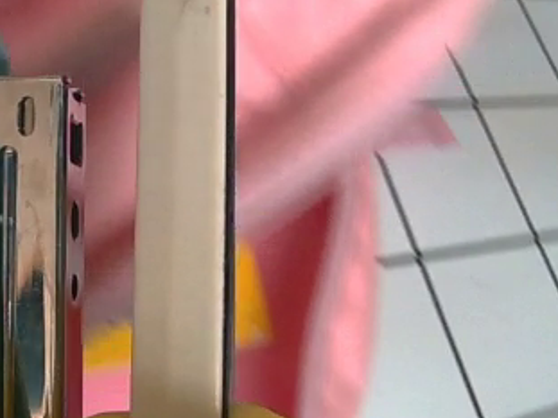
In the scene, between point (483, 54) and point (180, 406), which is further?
point (483, 54)

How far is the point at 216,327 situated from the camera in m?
0.084

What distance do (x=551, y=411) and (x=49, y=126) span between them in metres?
0.395

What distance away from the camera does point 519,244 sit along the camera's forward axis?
18.60 inches

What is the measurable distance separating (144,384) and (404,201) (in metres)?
0.369

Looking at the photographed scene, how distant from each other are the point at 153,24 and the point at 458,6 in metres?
0.089

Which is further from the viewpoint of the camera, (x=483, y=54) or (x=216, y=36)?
(x=483, y=54)

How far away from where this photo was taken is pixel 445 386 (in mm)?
398

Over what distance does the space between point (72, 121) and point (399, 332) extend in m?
0.319

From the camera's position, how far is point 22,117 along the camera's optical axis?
3.97 inches

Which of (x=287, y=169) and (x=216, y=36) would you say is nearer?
(x=216, y=36)

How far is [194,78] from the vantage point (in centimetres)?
8.8

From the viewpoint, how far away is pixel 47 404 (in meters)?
0.096

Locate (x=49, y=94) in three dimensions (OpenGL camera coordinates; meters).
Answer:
(-0.034, 0.017, -0.101)

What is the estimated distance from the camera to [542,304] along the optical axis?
46.0cm

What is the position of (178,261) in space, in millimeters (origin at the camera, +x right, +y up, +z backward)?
(-12, -6, -85)

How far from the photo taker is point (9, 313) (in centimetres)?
9.7

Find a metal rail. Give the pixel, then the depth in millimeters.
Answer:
(34, 261), 98 millimeters
